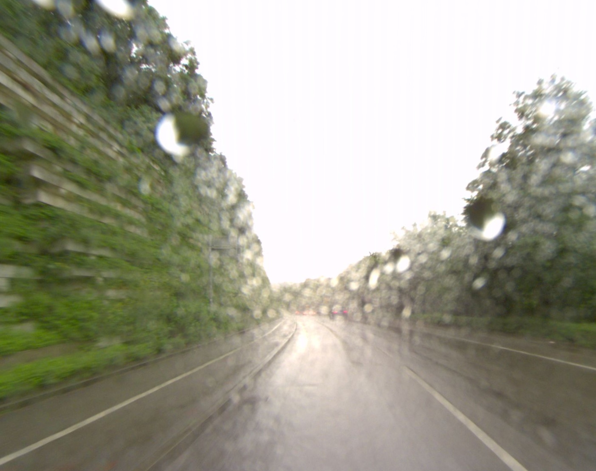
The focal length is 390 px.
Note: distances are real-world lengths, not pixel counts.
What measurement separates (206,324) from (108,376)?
21.8ft

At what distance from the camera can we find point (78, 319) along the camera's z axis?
8.88 metres

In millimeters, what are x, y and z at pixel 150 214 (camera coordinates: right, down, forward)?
(-5682, -666, 16421)

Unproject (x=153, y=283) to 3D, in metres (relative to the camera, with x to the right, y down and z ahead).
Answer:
(-4.66, 1.67, 13.25)

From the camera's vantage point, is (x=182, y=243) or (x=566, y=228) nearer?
(x=566, y=228)

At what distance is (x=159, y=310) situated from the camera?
40.7ft

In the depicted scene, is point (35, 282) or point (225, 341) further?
point (225, 341)

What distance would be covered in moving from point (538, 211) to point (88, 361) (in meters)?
12.5

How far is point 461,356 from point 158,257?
1078 cm

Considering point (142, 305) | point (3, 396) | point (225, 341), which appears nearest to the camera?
point (3, 396)

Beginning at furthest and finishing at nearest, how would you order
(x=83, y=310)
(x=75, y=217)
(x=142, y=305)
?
(x=142, y=305)
(x=75, y=217)
(x=83, y=310)

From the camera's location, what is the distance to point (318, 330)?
80.9 ft

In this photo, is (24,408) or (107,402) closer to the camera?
(24,408)

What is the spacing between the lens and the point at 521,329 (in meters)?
12.6

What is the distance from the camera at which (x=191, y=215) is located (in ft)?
79.2

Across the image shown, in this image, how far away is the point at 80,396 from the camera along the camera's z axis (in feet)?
22.1

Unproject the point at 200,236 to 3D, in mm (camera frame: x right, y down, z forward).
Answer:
(-5592, 222, 24146)

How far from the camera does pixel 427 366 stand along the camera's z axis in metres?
8.67

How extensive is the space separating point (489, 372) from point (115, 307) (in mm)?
9571

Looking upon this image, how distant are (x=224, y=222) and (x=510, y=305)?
107 feet

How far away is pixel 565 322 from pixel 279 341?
421 inches

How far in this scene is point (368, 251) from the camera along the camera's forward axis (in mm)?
51650

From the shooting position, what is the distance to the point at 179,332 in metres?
13.2
